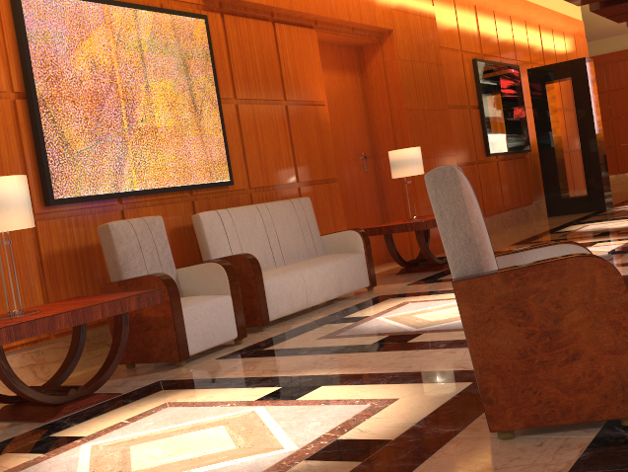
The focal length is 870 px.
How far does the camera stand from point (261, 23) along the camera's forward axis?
824 centimetres

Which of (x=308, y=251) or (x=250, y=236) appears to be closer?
(x=250, y=236)

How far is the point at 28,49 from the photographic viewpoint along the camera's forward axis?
19.1 ft

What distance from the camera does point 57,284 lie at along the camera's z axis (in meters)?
5.89

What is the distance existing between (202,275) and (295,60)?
333 centimetres

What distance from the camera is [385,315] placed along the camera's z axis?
20.7 feet

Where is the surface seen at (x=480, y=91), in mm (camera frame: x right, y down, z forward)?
(2457, -2130, 12764)

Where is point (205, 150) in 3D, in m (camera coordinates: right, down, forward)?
(-0.89, -0.70, 7.25)

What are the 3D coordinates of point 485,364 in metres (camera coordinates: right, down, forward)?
(0.58, 0.43, 2.93)

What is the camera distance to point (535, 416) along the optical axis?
2906mm

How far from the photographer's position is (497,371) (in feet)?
9.58

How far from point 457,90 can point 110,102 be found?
6835 millimetres

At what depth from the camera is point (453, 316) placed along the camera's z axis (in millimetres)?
5784

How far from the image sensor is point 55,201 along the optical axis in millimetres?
5870

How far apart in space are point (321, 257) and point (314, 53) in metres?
2.51

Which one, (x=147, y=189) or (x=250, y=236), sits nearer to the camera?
(x=147, y=189)

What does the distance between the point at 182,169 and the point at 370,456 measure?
4.33 meters

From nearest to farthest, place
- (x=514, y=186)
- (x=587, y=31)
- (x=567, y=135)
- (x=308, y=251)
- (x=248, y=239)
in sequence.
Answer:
(x=248, y=239)
(x=308, y=251)
(x=514, y=186)
(x=567, y=135)
(x=587, y=31)

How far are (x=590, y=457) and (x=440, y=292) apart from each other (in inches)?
175

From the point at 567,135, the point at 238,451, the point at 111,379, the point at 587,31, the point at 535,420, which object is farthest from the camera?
the point at 587,31

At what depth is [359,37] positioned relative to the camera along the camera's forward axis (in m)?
9.93

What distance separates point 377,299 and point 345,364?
2573 mm

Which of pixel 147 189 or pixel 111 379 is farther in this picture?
pixel 147 189
